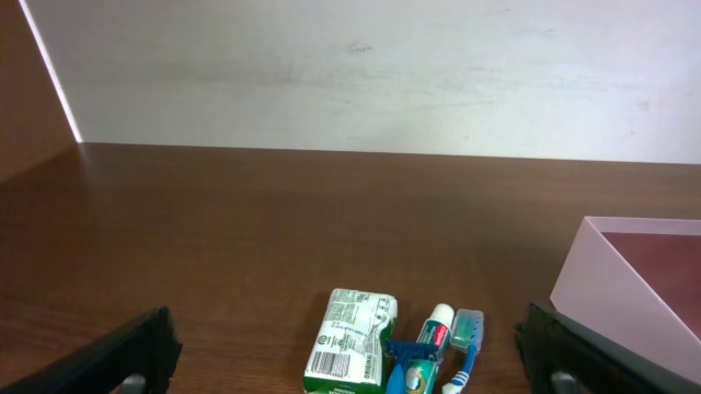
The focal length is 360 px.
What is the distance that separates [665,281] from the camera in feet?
1.031

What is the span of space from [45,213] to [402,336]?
466mm

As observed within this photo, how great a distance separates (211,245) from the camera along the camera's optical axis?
39.6cm

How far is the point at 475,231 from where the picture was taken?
425 millimetres

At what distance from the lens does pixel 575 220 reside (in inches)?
17.72

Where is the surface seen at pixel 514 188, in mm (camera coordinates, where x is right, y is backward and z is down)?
(239, -520, -14)

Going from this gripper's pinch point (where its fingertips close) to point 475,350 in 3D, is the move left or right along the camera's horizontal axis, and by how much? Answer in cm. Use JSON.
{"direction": "right", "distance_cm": 9.6}

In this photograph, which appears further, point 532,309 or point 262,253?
point 262,253

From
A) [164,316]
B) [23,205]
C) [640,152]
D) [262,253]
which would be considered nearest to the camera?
[164,316]

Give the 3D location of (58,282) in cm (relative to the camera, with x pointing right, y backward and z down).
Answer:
(-28.4, -34.2, 8.3)

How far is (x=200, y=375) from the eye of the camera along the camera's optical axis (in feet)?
0.857

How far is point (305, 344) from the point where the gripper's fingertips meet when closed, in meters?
0.213

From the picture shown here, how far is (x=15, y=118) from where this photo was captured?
0.533 metres

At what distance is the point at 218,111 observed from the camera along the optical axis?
0.605 meters

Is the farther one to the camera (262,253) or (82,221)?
(82,221)

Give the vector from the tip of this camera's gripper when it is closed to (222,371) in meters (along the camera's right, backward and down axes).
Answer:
(-0.095, -0.170, 0.097)

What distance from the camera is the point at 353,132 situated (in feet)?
2.002

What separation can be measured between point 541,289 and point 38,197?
2.078 ft

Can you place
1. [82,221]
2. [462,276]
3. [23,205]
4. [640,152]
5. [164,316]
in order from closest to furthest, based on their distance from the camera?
[164,316] < [462,276] < [82,221] < [23,205] < [640,152]

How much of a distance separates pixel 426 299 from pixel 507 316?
71 millimetres

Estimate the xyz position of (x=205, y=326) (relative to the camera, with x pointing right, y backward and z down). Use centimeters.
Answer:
(-12.4, -29.9, 10.9)

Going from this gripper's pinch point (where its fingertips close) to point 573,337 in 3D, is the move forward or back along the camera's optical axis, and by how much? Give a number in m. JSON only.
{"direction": "back", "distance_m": 0.022}

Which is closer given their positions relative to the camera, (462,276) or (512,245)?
(462,276)

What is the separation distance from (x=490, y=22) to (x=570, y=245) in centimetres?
33.1

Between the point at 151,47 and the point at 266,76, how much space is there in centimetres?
18.6

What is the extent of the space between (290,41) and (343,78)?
0.097m

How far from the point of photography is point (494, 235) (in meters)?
0.419
